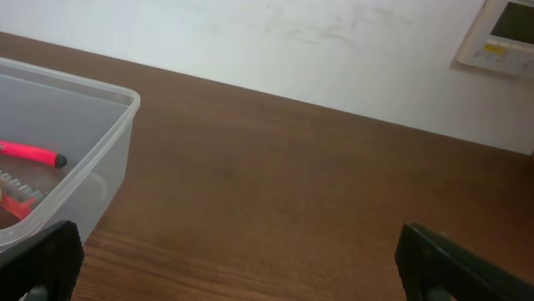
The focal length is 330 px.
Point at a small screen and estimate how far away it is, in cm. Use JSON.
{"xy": [511, 32], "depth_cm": 52.4}
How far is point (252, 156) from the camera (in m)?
0.444
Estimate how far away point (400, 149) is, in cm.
54.7
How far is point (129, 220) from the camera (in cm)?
31.1
